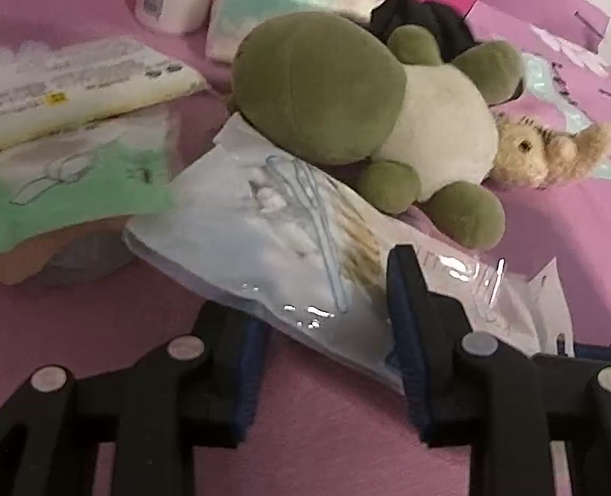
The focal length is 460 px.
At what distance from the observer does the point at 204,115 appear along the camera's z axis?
196 millimetres

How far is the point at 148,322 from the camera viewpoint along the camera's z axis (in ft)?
0.473

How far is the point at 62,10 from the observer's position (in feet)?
0.693

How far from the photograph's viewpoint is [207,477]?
0.123 m

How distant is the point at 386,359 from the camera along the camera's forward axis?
0.122 metres

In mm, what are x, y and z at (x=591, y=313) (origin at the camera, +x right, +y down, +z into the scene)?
(153, 44, 214)

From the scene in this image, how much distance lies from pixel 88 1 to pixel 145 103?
13.9 cm

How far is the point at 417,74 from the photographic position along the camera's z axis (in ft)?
0.536

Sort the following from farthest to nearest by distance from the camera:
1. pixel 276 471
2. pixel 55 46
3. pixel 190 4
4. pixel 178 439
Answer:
pixel 190 4 > pixel 55 46 > pixel 276 471 > pixel 178 439

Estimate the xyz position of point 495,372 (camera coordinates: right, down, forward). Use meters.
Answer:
(0.034, 0.024, 0.078)

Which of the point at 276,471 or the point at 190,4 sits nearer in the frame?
the point at 276,471

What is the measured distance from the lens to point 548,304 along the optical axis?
172 mm

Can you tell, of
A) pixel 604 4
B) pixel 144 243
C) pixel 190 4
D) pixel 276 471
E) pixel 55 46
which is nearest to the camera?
pixel 144 243

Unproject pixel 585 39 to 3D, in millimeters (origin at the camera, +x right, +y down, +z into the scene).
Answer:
(431, -297, 550)

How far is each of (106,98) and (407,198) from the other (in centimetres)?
11.5

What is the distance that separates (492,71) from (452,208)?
0.199ft

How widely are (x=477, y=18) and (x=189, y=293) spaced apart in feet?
1.351

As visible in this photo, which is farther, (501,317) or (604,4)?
(604,4)

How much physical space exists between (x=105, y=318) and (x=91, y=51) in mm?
121

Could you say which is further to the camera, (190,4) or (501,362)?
(190,4)

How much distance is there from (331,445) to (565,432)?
0.272 ft

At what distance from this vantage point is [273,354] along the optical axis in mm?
155

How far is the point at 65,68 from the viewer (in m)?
0.161
